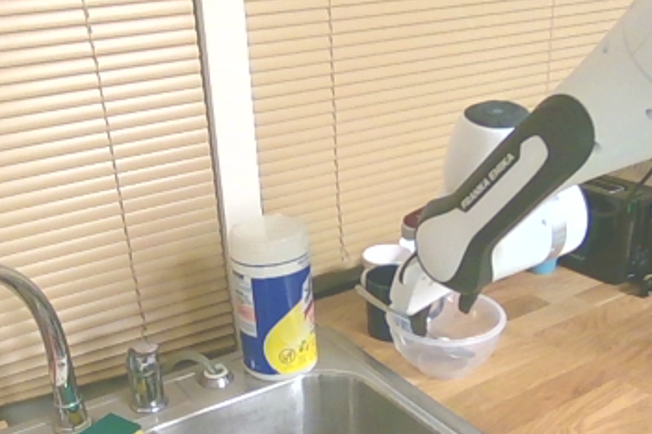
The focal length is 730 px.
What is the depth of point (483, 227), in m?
0.657
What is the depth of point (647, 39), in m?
0.507
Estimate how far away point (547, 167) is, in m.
0.581
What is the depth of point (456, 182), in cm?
79.8
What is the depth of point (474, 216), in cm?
66.5
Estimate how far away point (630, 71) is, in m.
0.526
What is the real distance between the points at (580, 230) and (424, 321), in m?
0.264
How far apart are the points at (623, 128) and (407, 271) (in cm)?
34.4
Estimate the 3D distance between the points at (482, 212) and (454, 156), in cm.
14.9
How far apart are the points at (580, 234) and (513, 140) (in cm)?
18.4
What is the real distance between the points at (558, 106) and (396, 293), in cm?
36.8
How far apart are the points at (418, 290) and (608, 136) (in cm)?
34.8
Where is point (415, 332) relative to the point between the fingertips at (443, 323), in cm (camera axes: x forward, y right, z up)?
-2.4, -4.3, -1.1
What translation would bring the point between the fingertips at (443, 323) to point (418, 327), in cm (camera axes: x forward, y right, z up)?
-4.5, -4.1, -0.2
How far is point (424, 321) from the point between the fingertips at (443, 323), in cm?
8.0
